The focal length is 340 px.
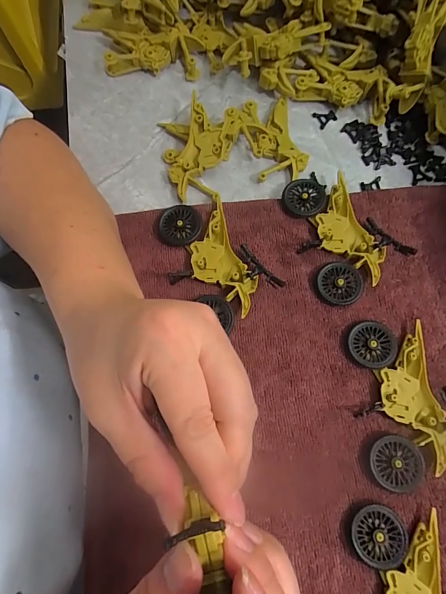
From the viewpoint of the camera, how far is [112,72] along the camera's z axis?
354 millimetres

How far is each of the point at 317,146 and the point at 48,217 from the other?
258 mm

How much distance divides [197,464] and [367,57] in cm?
40.8

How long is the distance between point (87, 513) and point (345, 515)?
0.18 metres

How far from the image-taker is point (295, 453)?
0.25 meters

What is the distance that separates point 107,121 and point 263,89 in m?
0.16

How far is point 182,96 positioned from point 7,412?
326 mm

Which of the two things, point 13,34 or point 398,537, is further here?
point 13,34

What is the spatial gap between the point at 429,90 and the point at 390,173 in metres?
0.08

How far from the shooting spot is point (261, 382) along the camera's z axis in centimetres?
26.3

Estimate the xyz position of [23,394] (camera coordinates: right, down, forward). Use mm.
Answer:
(-129, 63, 217)

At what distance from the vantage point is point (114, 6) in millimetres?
364

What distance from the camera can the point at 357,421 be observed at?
255 mm

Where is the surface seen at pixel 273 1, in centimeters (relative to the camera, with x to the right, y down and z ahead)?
(5.3, -30.6, 34.4)

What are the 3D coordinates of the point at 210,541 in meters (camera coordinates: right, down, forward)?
(-0.005, 0.092, 0.126)

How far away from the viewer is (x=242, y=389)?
139 millimetres

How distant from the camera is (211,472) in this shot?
0.13 metres

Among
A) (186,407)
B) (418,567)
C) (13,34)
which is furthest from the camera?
(13,34)

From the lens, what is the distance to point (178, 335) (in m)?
0.13

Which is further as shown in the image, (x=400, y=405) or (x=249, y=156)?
(x=249, y=156)

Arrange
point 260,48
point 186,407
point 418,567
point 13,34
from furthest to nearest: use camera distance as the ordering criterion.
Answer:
point 13,34 > point 260,48 > point 418,567 > point 186,407

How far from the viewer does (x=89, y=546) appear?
229mm

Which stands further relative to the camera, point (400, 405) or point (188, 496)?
point (400, 405)
